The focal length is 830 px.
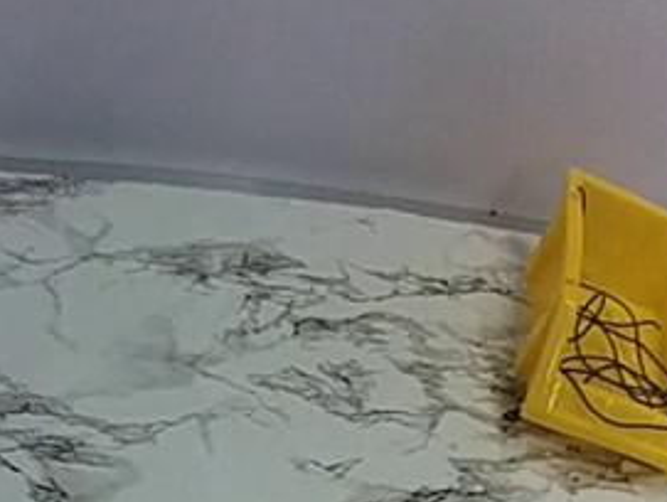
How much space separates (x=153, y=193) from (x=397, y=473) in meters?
0.243

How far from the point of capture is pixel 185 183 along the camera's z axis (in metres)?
0.549

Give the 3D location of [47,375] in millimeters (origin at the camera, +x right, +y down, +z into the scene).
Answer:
(-147, 61, 406)

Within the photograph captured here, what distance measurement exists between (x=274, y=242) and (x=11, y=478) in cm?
22.9

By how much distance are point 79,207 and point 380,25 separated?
0.720ft

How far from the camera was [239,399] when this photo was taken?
42.5cm

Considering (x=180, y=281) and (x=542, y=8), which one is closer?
(x=180, y=281)

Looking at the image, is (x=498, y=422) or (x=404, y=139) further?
(x=404, y=139)

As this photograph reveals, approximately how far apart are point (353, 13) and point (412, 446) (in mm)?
266

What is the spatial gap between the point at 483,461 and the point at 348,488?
0.081 meters

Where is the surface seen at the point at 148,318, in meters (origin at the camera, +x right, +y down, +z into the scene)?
(-0.102, 0.036, 0.451)

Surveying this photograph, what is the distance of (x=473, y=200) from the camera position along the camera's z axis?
2.035ft

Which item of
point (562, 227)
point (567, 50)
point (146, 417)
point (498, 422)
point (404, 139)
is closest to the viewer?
point (146, 417)

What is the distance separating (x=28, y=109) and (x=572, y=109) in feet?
1.221

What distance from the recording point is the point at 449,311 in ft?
1.693

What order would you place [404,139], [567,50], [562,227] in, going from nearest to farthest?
[562,227]
[567,50]
[404,139]

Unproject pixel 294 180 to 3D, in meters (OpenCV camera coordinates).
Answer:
(-0.027, -0.049, 0.580)

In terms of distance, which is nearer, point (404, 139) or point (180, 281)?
point (180, 281)

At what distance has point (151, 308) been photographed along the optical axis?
45.7 centimetres

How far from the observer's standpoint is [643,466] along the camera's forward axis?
1.509 feet

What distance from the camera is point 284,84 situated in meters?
0.539

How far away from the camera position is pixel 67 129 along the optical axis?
0.539 metres

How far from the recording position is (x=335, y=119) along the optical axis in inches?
22.11
